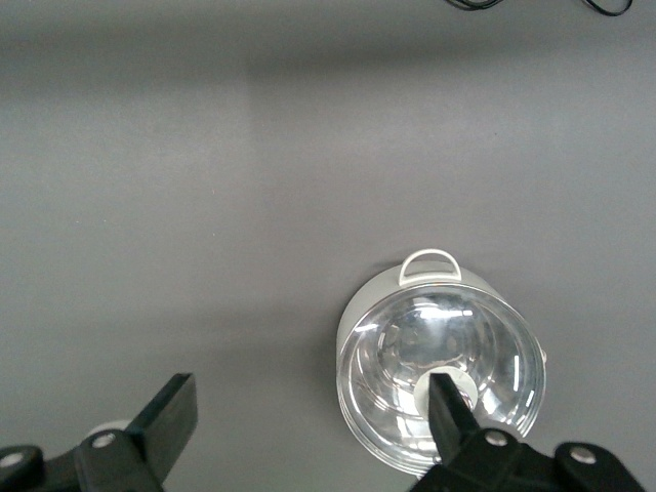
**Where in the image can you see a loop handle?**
(x=428, y=267)

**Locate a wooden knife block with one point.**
I can't find the wooden knife block in this picture.

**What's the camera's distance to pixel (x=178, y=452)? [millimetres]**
about 134 millimeters

